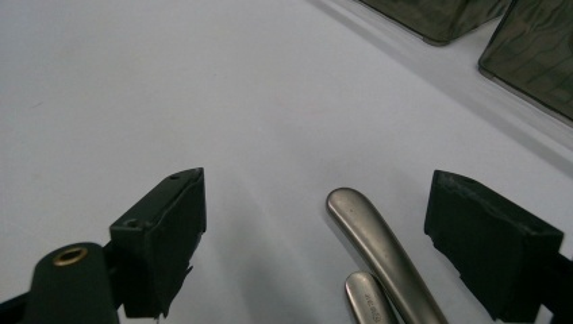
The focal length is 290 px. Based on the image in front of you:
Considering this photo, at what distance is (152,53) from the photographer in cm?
20.4

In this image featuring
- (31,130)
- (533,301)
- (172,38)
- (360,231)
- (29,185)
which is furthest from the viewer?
(172,38)

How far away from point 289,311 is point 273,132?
0.282 feet

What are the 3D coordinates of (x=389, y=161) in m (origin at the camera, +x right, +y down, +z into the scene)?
(0.050, 0.000, 0.141)

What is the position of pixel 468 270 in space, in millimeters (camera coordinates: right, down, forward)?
(47, 28, 75)

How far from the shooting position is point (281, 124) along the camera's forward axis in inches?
6.24

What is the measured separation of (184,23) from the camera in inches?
8.84

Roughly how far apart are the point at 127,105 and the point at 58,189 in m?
0.059

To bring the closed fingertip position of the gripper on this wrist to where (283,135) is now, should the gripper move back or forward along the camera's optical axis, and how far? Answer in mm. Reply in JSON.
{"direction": "forward", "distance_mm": 42}

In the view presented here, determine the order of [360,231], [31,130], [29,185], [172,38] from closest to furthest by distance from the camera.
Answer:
[360,231] < [29,185] < [31,130] < [172,38]

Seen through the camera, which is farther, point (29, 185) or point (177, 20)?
point (177, 20)

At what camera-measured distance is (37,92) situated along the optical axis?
18.5cm

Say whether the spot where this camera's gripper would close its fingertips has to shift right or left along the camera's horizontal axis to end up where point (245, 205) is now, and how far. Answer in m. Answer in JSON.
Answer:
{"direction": "left", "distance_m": 0.027}

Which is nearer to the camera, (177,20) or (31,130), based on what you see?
(31,130)

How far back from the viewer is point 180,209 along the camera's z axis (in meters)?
0.072

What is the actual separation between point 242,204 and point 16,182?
11.6 centimetres

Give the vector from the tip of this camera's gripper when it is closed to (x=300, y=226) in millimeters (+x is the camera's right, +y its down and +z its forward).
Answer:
(-3, 21, 12)

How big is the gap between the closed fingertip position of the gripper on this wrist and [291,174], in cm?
2.8

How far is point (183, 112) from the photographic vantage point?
0.168m

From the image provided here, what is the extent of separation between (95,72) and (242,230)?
157 millimetres

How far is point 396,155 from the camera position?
143 mm

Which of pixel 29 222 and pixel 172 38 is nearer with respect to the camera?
pixel 29 222

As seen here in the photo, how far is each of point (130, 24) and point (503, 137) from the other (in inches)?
10.33

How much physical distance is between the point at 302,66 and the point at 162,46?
10.2cm

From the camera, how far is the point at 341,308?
0.105m

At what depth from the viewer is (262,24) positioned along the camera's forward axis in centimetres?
21.7

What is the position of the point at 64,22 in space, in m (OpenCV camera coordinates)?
(-0.179, -0.113, 0.235)
